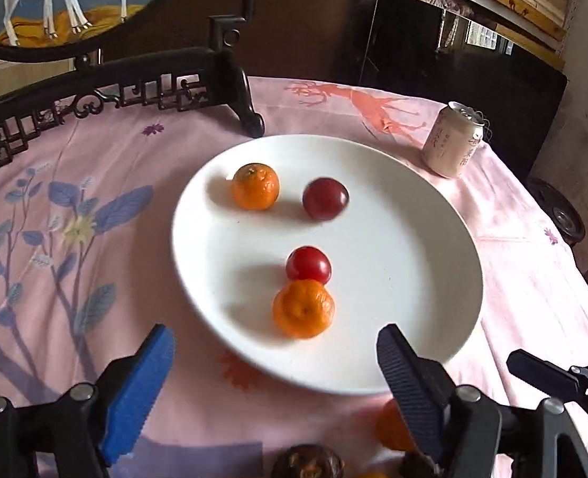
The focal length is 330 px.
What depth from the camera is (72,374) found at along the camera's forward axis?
0.529 ft

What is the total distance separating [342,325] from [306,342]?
3.2cm

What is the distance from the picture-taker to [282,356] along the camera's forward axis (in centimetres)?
19.2

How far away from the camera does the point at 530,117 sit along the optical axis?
1043 mm

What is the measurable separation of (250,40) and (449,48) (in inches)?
26.10

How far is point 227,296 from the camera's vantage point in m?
0.215

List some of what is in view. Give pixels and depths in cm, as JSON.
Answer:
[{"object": "dark red plum", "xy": [325, 198], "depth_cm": 26.4}, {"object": "drink can", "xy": [454, 141], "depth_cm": 35.4}, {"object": "small red tomato", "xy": [309, 264], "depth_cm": 21.7}, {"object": "white plate", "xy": [422, 276], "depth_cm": 26.6}]

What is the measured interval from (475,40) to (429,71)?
0.750 ft

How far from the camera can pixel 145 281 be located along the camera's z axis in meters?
0.212

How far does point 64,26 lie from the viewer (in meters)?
0.209

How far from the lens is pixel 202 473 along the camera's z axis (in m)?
0.145

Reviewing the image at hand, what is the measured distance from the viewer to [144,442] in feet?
0.485

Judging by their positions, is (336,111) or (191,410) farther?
(336,111)

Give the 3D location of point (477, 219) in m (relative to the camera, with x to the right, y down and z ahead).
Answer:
(0.213, -0.023, 0.334)

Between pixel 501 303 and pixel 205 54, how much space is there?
0.415 metres

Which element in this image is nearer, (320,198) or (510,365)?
(510,365)

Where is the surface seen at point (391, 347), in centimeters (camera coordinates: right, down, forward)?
(3.4, 3.7, 10.5)
